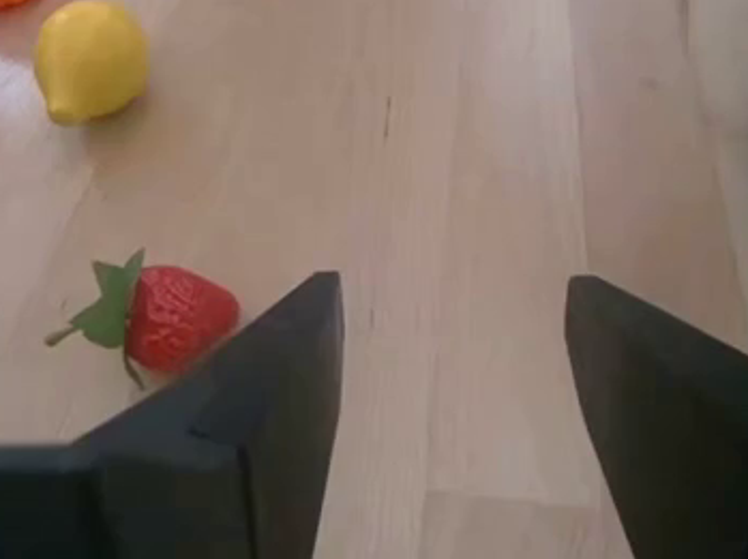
- the strawberry at (163, 313) side relative to gripper (left/right): left
- gripper translation to the lemon at (93, 43): left: 0.122m / up: 0.019m / forward: 0.178m
